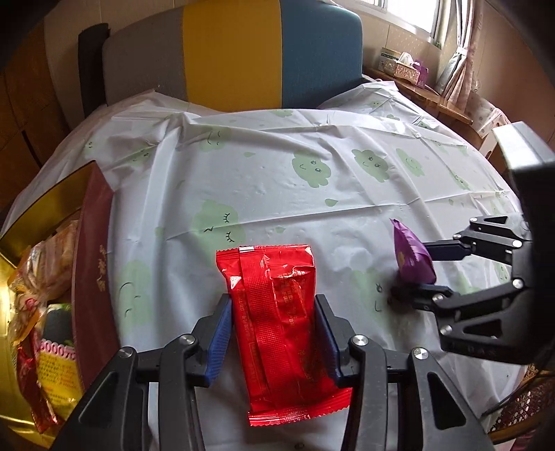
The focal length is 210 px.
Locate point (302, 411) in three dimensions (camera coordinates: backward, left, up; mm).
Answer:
(-86, -16, -90)

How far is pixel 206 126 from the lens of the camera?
0.867 ft

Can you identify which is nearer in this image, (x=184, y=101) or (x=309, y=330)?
(x=309, y=330)

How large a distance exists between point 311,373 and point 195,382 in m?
0.06

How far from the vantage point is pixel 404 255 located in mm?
136

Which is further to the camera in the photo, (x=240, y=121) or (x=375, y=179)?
(x=240, y=121)

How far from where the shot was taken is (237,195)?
203 millimetres

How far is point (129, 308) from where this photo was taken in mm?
125

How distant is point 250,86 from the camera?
66.9 centimetres

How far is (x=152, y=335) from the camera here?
0.13 meters

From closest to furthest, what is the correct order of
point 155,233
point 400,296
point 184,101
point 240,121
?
1. point 400,296
2. point 155,233
3. point 240,121
4. point 184,101

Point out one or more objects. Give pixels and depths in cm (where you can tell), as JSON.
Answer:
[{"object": "chair", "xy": [225, 52]}, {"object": "red packet", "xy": [274, 271], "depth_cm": 12.1}, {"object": "open box", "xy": [92, 278], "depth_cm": 11.2}]

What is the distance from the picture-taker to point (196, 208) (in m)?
0.19

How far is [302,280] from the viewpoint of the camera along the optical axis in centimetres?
12.0

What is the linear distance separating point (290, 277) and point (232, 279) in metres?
0.03

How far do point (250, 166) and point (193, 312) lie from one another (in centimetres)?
16.8

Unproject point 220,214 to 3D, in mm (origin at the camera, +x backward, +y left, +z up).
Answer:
(-189, 47, 26)

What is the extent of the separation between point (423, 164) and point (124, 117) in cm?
58.3
